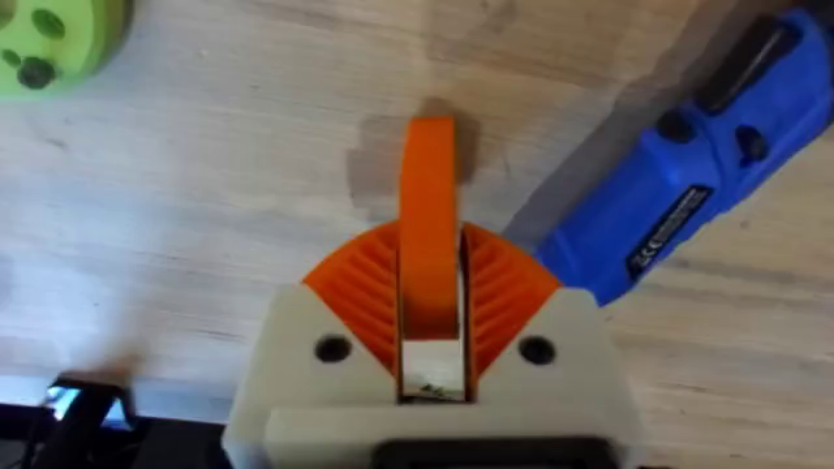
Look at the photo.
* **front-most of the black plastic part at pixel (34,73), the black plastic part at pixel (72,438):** the black plastic part at pixel (34,73)
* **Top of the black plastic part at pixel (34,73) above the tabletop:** 3.1 cm
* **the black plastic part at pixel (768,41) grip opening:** 1.4 cm
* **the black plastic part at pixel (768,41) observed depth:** 16.8 cm
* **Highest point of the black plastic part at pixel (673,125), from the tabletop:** 3.4 cm
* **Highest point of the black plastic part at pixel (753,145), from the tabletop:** 4.2 cm
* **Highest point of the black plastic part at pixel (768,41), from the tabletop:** 3.0 cm
